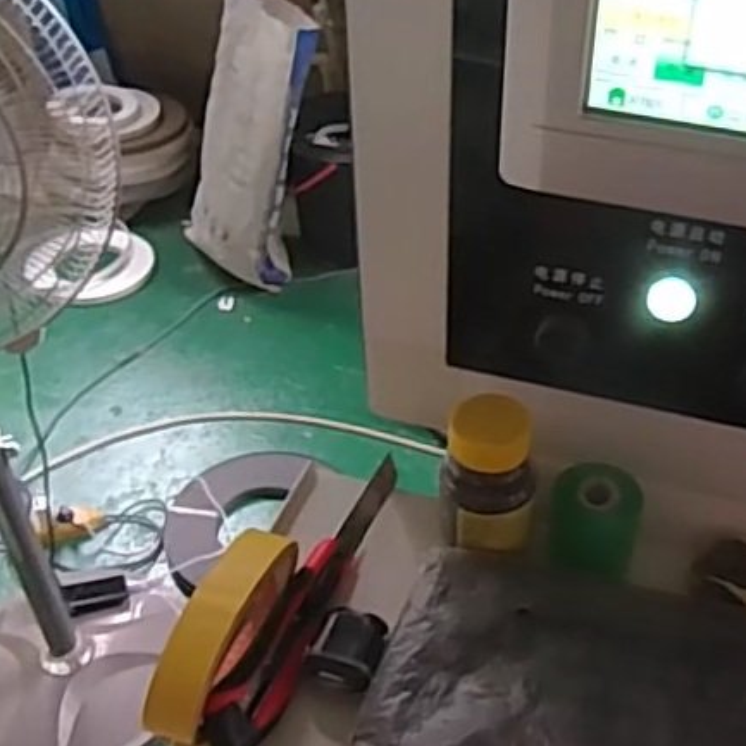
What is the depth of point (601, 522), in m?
0.552
